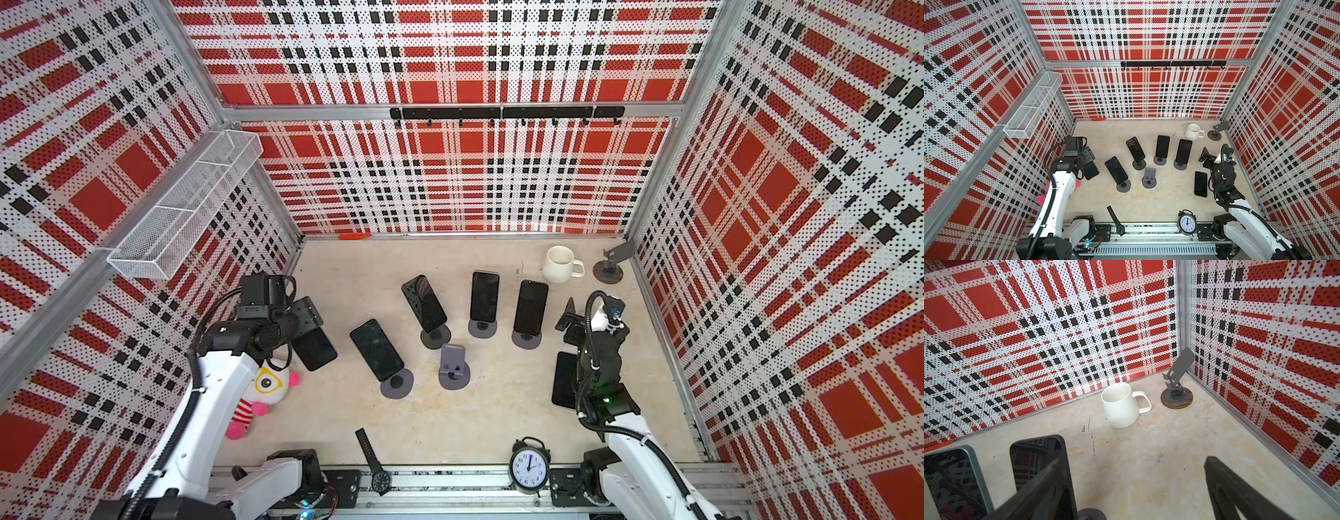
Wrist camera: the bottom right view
[request] how much left or right till im lined up with the mug at pixel column 1119, row 406
1. left 3 centimetres
2. right 3 centimetres
[reply] 1
[request] Forward gap along the gripper's axis between gripper tips and the mug at pixel column 1119, row 406?
1. 3 centimetres
2. 23 centimetres
3. 6 centimetres
4. 12 centimetres
[reply] 2
